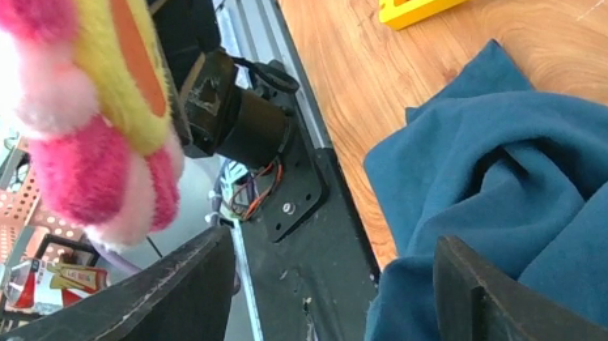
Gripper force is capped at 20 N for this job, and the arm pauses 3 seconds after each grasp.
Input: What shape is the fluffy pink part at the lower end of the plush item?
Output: Rounded and puffy
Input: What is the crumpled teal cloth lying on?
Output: A wooden tabletop
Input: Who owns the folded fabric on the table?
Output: Can't tell from the photo
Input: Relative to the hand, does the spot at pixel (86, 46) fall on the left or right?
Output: It's left for the spot at pixel (86, 46).
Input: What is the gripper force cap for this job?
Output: 20 N
